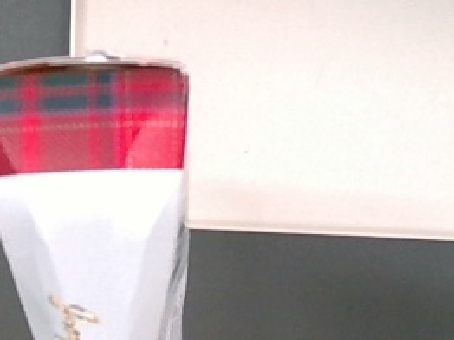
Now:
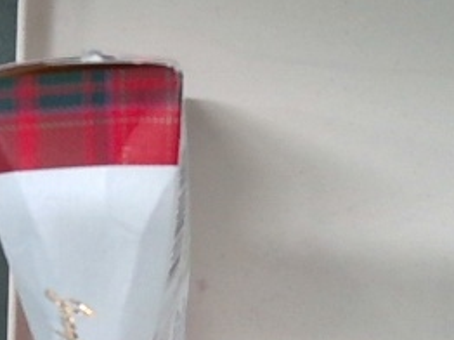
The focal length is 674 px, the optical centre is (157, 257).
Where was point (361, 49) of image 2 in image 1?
out of view
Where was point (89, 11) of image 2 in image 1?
out of view
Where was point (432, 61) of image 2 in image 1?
out of view
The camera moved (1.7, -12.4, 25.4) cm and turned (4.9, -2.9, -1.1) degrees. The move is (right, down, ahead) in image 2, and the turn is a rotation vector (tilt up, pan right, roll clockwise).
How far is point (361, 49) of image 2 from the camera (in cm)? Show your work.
In image 1: out of view, so can't triangulate
Estimated depth: about 23.5 cm
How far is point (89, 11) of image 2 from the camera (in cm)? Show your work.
In image 1: out of view, so can't triangulate
Estimated depth: about 23.5 cm
